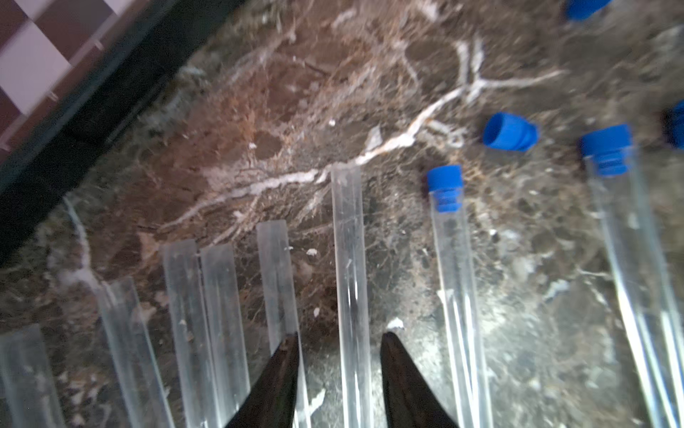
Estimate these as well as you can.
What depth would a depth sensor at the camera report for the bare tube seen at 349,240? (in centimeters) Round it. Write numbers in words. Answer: Thirteen centimetres.
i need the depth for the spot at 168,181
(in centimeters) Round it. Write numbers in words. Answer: Fourteen centimetres.
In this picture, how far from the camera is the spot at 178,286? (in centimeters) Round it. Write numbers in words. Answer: Thirteen centimetres.
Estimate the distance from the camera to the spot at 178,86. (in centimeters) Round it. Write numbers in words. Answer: Fourteen centimetres.
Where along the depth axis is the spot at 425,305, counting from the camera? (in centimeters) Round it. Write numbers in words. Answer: Twelve centimetres.
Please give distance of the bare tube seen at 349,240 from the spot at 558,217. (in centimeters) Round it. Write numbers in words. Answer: Eleven centimetres.
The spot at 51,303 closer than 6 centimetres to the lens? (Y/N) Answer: N.
